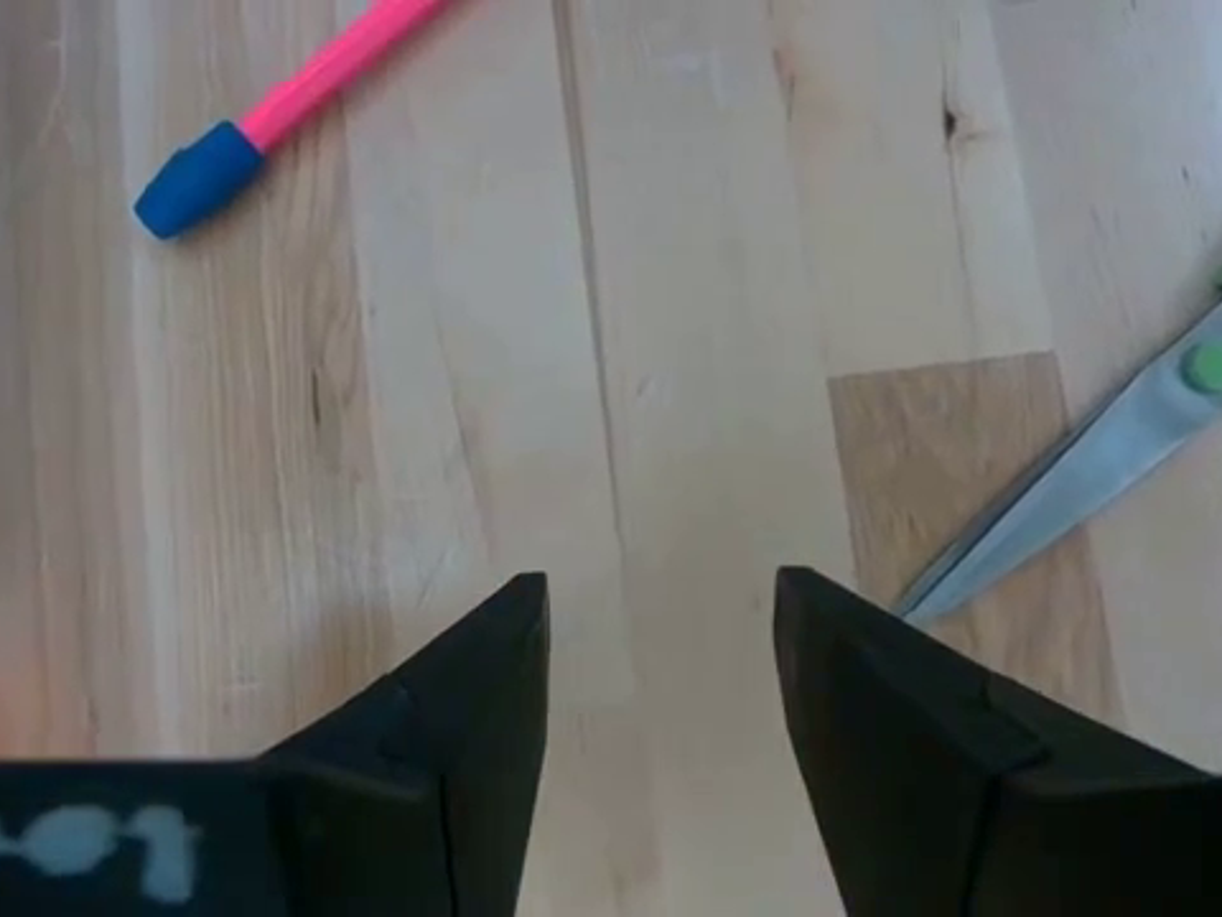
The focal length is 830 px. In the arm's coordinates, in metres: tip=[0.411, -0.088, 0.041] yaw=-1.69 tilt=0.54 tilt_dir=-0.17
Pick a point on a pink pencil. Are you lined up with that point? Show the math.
Pink pencil: at (286, 103)
Spot straight below the gripper: (645, 616)
Offset right in the picture: about -0.069 m
Offset up in the picture: about 0.096 m
Picture right, in the arm's axes = (cos(yaw), sin(yaw)) = (cos(-1.69), sin(-1.69)) = (-0.119, -0.993)
Picture up, in the arm's axes = (-sin(yaw), cos(yaw)) = (0.993, -0.119)
Move = offset right * picture right + offset up * picture up = -0.069 * (-0.119, -0.993) + 0.096 * (0.993, -0.119) = (0.104, 0.057) m
Target = tip + move = (0.411, -0.088) + (0.104, 0.057) = (0.515, -0.031) m
Length of the move = sqrt(0.104^2 + 0.057^2) = 0.119 m
Lined up (within 0.02 m)? 0.119 >= 0.02, so no
